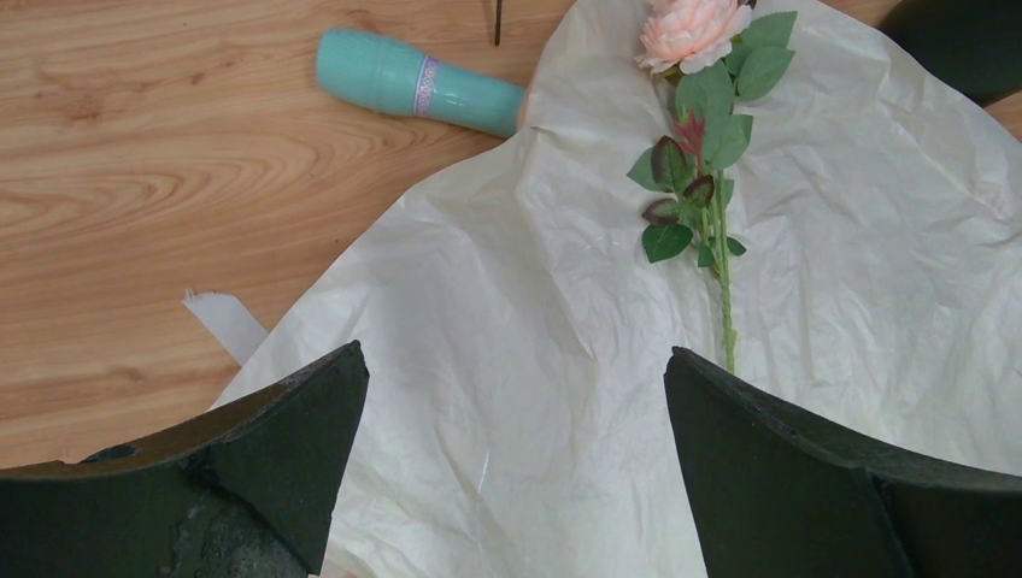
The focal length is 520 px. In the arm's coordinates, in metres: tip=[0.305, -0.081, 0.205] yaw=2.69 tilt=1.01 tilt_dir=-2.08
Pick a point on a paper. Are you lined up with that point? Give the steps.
Paper: pixel (501, 300)
Going straight down, the gripper lands at: (488, 353)
Gap right in the picture ≈ 0.007 m
Gap up in the picture ≈ 0.031 m
Picture right, in the arm's axes = (cos(yaw), sin(yaw)) = (cos(2.69), sin(2.69)) = (-0.900, 0.436)
Picture up, in the arm's axes = (-sin(yaw), cos(yaw)) = (-0.436, -0.900)
Move = gap right · picture right + gap up · picture up = 0.007 · (-0.900, 0.436) + 0.031 · (-0.436, -0.900) = (-0.020, -0.025) m
Goal = tip + move = (0.305, -0.081) + (-0.020, -0.025) = (0.285, -0.106) m
Length of the move = √((-0.020)² + (-0.025)²) = 0.032 m
Lined up (within 0.02 m)? 0.032 ≥ 0.02, so no
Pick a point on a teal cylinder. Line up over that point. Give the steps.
Teal cylinder: pixel (377, 72)
Going straight down, the gripper lands at: (488, 353)
Gap right in the picture ≈ -0.070 m
Gap up in the picture ≈ 0.164 m
Picture right, in the arm's axes = (cos(yaw), sin(yaw)) = (cos(2.69), sin(2.69)) = (-0.900, 0.436)
Picture up, in the arm's axes = (-sin(yaw), cos(yaw)) = (-0.436, -0.900)
Move = gap right · picture right + gap up · picture up = -0.070 · (-0.900, 0.436) + 0.164 · (-0.436, -0.900) = (-0.009, -0.178) m
Goal = tip + move = (0.305, -0.081) + (-0.009, -0.178) = (0.296, -0.259) m
Length of the move = √((-0.009)² + (-0.178)²) = 0.178 m
Already lined up (within 0.02 m)? 0.178 ≥ 0.02, so no
